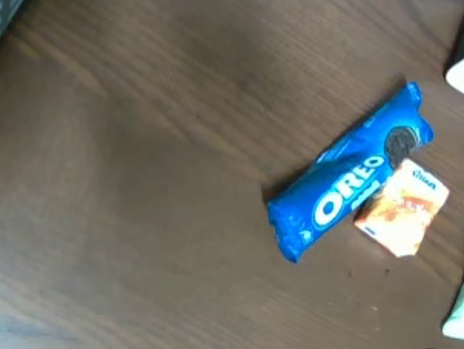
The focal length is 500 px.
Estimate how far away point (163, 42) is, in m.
0.425
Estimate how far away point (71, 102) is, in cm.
40.0
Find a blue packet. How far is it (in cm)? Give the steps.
Location: (352, 168)
Endpoints: (331, 148), (371, 194)
Size in the image = √((371 − 331)² + (194 − 148)²) = 61 px
True size ≈ 5.4 cm
Distance = focal length × true size ÷ size in the image = 500 × 5.4 ÷ 61 = 44.3 cm
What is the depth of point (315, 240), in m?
0.409
